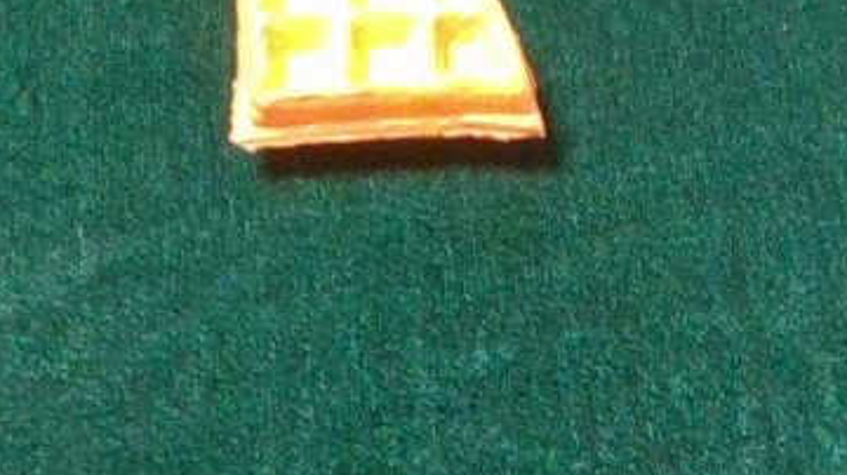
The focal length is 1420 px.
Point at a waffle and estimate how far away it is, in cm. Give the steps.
Position in the image: (377, 38)
Endpoints: (238, 9), (502, 9)
Size in pixels = 502 − 238 = 264 px
Physical size ≈ 7.3 cm
Distance = focal length × physical size / size in pixels = 1420 × 7.3 / 264 = 39.3 cm
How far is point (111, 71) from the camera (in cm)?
42.2
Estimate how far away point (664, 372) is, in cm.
38.6
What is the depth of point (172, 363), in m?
0.386
